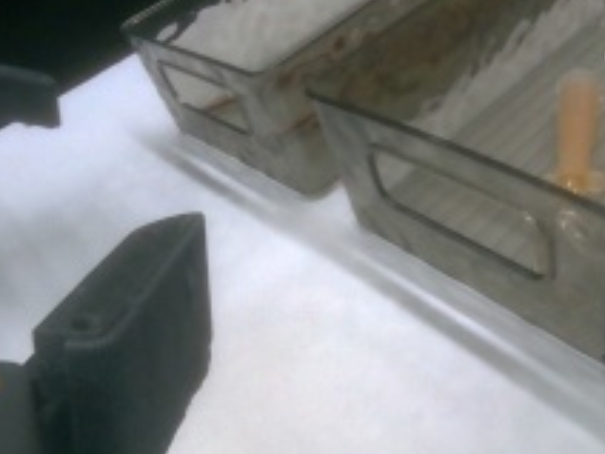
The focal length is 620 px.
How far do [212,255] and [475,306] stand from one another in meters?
0.138

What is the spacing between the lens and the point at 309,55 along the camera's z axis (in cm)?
28.4

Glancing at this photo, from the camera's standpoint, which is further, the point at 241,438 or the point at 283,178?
the point at 283,178

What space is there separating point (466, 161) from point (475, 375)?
0.268 ft

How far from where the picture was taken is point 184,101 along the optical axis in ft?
1.236

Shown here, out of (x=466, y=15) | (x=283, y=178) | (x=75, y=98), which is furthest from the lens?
(x=75, y=98)

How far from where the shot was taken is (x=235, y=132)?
34.1 cm

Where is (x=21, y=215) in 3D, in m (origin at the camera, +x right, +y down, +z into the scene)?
(-0.175, -0.008, 0.404)

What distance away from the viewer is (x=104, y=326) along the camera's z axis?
0.068 metres

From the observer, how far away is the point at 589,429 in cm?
19.5

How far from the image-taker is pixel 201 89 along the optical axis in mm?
350

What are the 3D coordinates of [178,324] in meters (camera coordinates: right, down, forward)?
(-0.016, 0.013, 0.083)

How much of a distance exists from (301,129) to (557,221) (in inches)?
5.95

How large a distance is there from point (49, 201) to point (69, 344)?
36.8 centimetres

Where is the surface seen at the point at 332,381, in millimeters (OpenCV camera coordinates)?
(12, 60, 242)

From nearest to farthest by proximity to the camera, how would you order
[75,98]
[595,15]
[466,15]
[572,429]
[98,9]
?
[572,429]
[466,15]
[595,15]
[75,98]
[98,9]

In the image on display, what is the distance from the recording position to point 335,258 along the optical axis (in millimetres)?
290

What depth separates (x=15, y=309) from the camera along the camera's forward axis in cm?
33.8

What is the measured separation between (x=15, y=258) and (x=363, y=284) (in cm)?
21.7

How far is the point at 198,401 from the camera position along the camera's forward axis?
0.843 ft

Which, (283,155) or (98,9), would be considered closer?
(283,155)

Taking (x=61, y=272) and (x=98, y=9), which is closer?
(x=61, y=272)
